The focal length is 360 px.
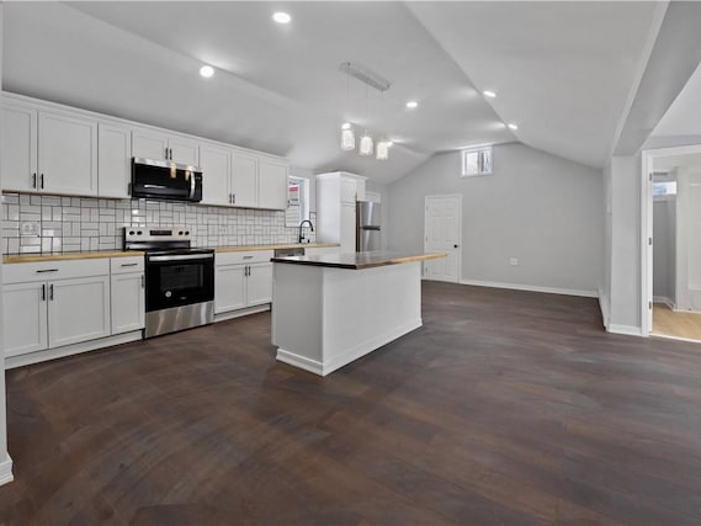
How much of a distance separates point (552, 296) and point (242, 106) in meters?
5.91

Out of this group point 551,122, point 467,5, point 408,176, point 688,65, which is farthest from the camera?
point 408,176

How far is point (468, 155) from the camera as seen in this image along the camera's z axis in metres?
7.82

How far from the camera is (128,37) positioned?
321 centimetres

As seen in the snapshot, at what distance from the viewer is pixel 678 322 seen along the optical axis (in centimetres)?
453

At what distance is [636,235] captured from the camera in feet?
13.1

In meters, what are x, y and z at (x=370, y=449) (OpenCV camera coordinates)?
(0.10, 0.98, 1.91)

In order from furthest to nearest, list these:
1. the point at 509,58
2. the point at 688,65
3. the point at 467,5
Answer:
the point at 509,58 → the point at 467,5 → the point at 688,65

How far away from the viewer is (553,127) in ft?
15.1

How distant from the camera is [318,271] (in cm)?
289

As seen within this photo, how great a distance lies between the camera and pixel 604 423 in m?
2.17

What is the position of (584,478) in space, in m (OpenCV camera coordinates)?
(1.09, 1.00, 1.67)

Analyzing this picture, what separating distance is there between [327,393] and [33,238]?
3249 millimetres

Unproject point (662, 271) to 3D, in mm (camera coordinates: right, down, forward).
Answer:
(4876, 136, 5624)

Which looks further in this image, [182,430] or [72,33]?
[72,33]

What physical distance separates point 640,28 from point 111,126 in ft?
14.4

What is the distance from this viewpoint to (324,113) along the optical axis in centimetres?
530

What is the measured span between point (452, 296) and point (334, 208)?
2.65 meters

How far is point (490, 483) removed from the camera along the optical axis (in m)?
1.64

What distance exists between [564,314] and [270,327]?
13.2 feet

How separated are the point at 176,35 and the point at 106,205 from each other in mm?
1956

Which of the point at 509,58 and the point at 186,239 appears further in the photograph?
the point at 186,239
